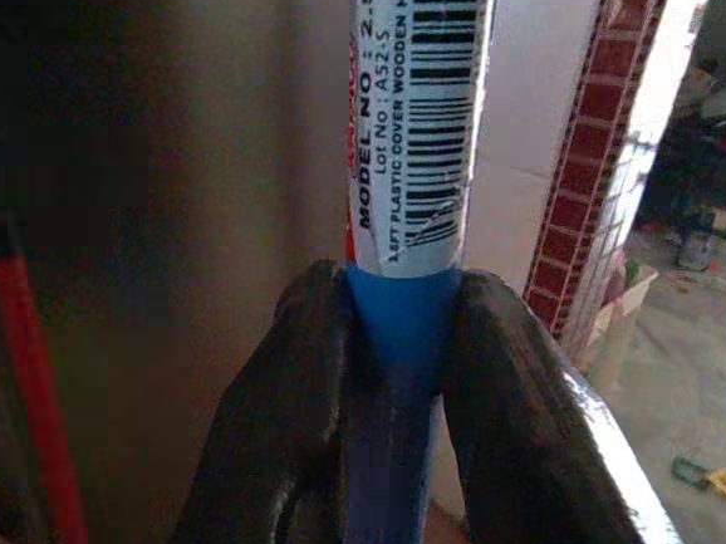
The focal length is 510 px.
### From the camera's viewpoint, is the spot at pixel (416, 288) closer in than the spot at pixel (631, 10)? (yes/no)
yes

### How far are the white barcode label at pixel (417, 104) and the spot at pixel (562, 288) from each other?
697 mm

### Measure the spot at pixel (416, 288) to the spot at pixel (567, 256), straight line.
668 mm

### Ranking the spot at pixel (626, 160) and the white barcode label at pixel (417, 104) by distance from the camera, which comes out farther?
the spot at pixel (626, 160)

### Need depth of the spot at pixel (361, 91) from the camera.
66 mm

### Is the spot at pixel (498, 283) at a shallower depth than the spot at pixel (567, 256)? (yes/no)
yes

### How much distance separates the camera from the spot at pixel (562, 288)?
707 mm

